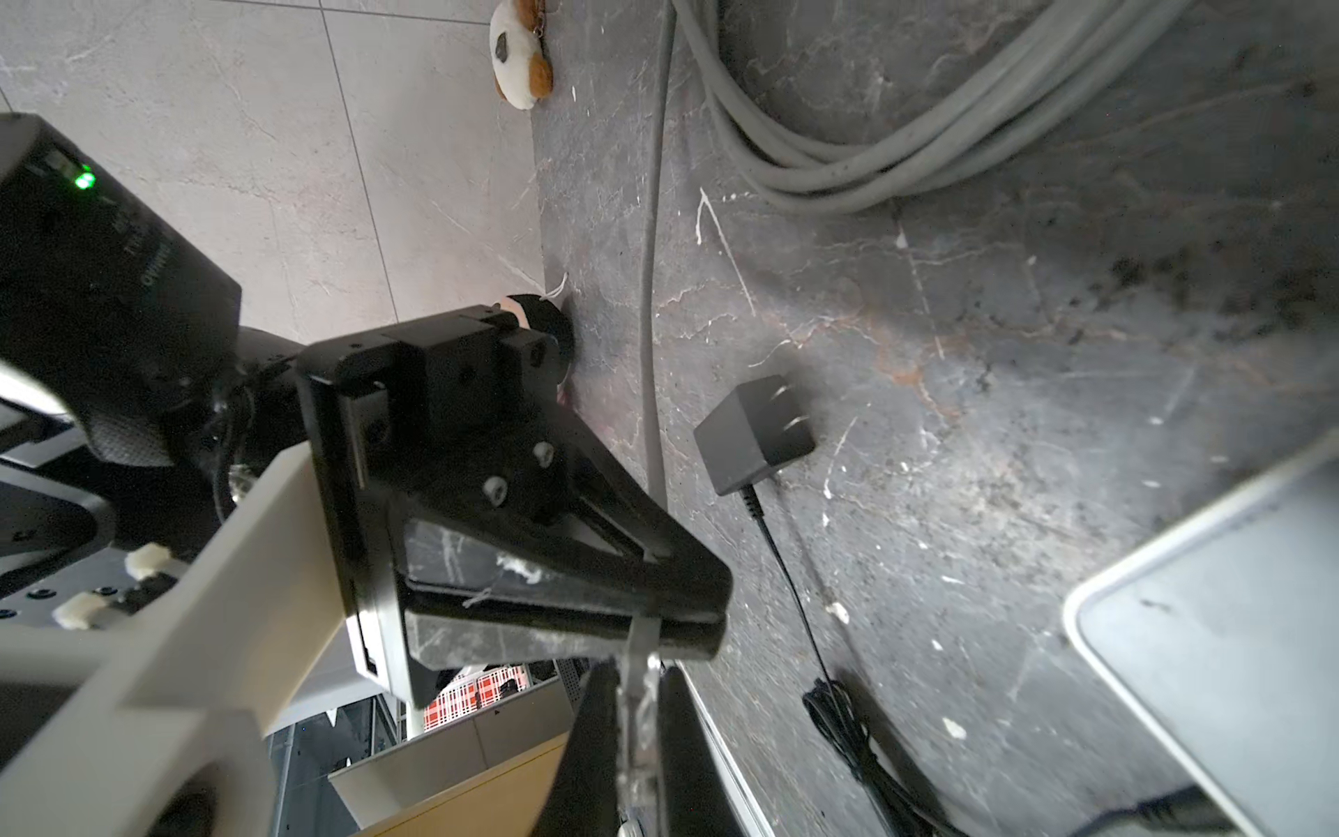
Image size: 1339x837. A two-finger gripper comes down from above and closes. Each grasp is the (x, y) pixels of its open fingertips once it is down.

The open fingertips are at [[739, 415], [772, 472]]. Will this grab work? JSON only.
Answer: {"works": false, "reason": "too_narrow"}

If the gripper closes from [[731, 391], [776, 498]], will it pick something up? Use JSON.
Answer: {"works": true}

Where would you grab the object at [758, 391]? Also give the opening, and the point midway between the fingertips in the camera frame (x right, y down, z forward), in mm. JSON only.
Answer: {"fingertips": [[741, 377], [791, 496]], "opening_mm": 56, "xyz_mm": [56, 6, 215]}

